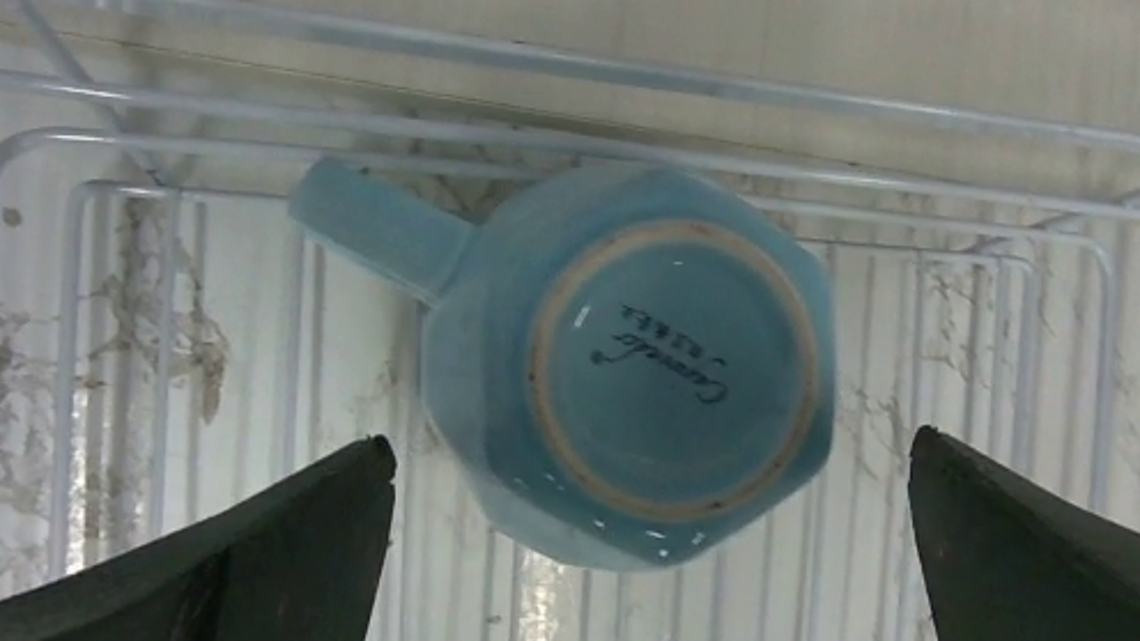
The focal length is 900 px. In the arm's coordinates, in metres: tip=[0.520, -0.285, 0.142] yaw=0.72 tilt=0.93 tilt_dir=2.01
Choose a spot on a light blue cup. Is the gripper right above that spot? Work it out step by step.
Light blue cup: pixel (628, 343)
Spot straight below the gripper: (649, 460)
Offset right in the picture ≈ -0.007 m
Offset up in the picture ≈ 0.019 m
Picture right, in the arm's axes = (cos(yaw), sin(yaw)) = (cos(0.72), sin(0.72)) = (0.752, 0.659)
Picture up, in the arm's axes = (-sin(yaw), cos(yaw)) = (-0.659, 0.752)
Move = offset right × picture right + offset up × picture up = -0.007 × (0.752, 0.659) + 0.019 × (-0.659, 0.752) = (-0.018, 0.010) m
New position = tip + move = (0.520, -0.285) + (-0.018, 0.010) = (0.502, -0.275) m
Length of the move = √((-0.018)² + 0.010²) = 0.021 m
Lined up (within 0.02 m)? 0.021 ≥ 0.02, so no
